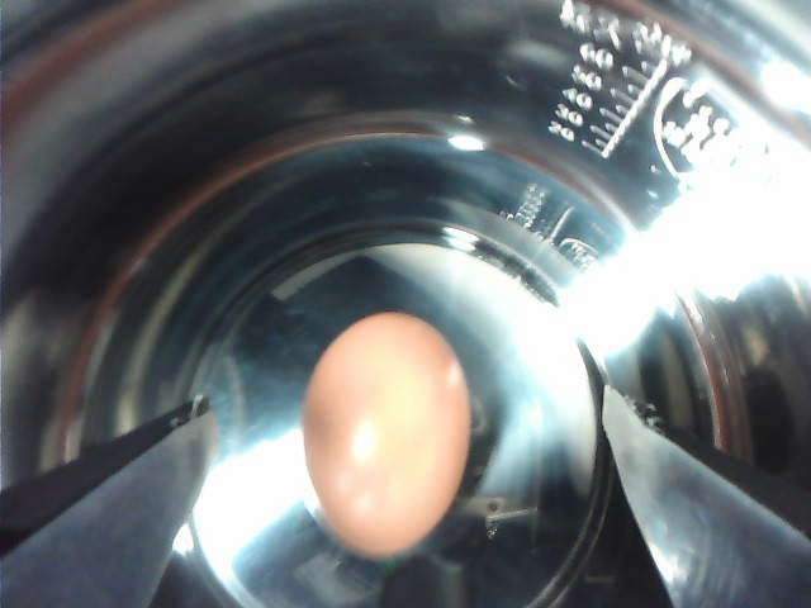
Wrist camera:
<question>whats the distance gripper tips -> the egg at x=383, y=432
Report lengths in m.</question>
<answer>0.012</answer>
